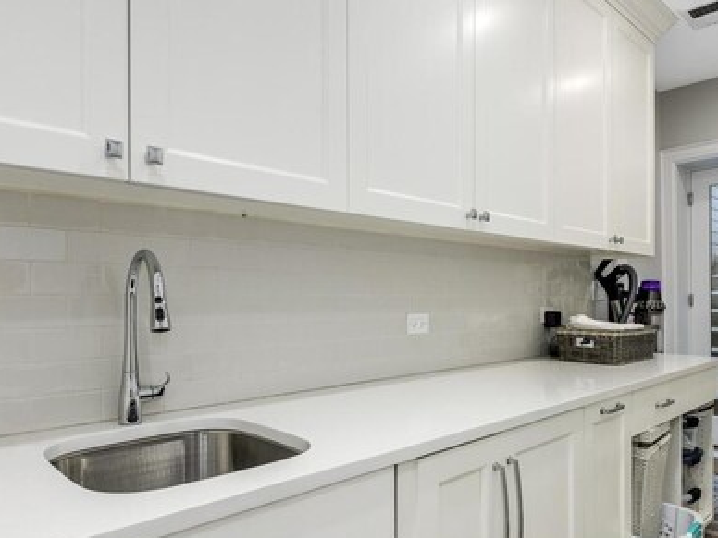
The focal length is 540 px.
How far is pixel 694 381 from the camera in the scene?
2.45 meters

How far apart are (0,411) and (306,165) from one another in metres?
0.86

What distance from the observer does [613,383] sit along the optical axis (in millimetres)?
1874

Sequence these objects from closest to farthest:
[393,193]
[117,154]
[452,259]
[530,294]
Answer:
[117,154] → [393,193] → [452,259] → [530,294]

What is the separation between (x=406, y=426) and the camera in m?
1.24

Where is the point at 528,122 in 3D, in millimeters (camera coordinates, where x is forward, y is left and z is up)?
(2043, -621, 533)

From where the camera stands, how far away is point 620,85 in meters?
2.64

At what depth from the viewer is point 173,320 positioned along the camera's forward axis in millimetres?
1386

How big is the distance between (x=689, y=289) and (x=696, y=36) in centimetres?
171

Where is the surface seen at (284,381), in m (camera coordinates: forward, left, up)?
(1.62, 0.23, -0.35)

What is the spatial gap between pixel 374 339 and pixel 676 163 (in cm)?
309

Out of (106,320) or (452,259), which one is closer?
(106,320)

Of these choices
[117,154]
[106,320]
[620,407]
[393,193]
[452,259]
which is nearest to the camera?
[117,154]

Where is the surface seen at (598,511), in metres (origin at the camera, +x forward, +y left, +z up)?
(1.69, -0.75, -0.77)

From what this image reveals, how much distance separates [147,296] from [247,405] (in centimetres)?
39

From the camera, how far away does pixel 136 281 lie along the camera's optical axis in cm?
127

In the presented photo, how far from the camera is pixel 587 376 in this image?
2051 mm

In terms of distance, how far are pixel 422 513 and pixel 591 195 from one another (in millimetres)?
1778

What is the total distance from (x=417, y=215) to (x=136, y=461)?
976 mm

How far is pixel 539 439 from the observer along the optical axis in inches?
56.6

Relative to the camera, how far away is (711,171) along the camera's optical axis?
3.91 metres

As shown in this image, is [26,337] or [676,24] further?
[676,24]

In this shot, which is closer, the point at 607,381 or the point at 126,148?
the point at 126,148
